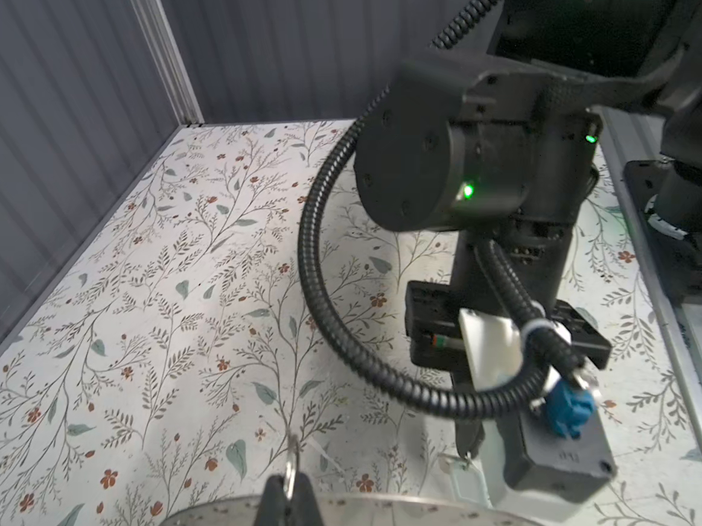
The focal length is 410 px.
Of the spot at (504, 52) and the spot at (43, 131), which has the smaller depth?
spot at (504, 52)
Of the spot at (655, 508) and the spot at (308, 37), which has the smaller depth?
spot at (655, 508)
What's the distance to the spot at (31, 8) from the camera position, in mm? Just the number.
500
